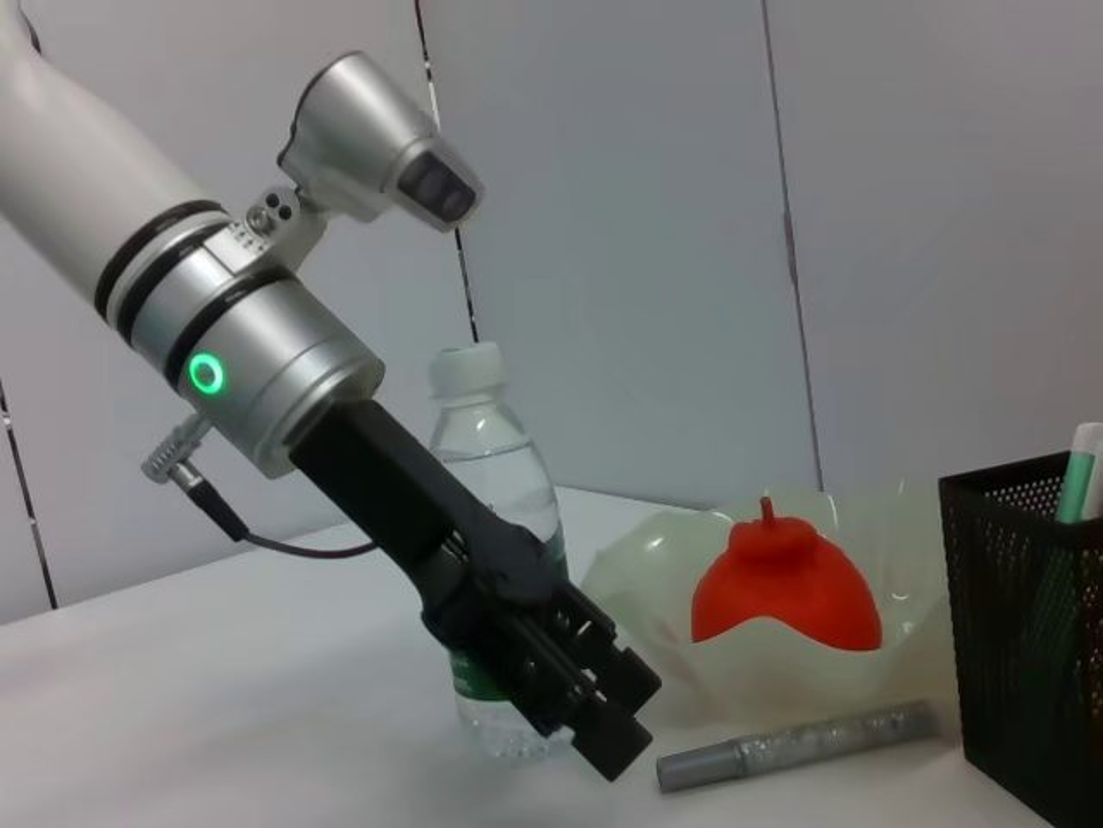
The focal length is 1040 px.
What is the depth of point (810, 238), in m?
0.66
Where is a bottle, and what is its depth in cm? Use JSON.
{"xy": [519, 487], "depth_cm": 43.8}
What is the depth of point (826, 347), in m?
0.67
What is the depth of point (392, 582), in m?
0.75
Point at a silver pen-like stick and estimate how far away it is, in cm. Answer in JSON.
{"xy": [802, 749], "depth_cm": 41.4}
